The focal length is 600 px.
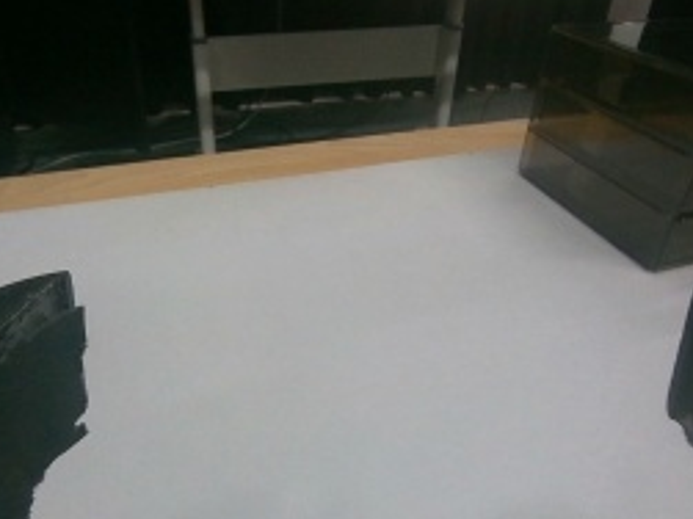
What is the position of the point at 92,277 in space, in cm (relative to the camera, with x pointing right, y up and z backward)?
(-13.5, -1.0, -31.1)

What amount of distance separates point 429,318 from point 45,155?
6.030 feet

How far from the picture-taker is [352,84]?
225.7cm

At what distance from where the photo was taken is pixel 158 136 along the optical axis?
1.926m

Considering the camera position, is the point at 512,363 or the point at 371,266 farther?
the point at 371,266

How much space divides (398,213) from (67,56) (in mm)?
1551

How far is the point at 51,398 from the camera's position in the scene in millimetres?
76

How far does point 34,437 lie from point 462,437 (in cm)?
19.0

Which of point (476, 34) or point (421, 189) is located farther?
point (476, 34)

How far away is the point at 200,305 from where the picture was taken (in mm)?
296

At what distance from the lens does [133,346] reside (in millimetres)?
269

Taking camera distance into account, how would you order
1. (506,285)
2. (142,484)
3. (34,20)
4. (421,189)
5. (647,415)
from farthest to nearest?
(34,20) > (421,189) > (506,285) > (647,415) > (142,484)

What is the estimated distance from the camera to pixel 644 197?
1.101ft

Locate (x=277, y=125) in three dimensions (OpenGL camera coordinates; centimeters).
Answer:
(-24.5, 46.9, -211.2)

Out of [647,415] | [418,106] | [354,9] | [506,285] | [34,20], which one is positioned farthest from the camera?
[418,106]

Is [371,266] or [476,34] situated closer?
[371,266]

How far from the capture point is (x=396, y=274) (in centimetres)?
32.7

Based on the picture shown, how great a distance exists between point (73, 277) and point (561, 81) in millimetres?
312

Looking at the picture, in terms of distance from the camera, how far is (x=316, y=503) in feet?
0.679

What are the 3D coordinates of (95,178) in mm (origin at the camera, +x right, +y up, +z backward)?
(-188, 61, -441)

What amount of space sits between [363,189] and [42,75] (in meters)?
1.630

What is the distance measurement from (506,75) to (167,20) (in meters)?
1.411

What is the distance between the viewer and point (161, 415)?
23.7cm
